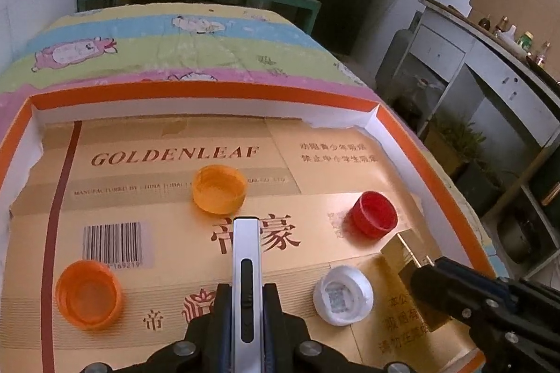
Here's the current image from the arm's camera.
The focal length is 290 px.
**Looking at the picture, what's the actual width of the orange cap at 219,188? Use centimetres. Answer in JSON.**
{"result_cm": 3.0}

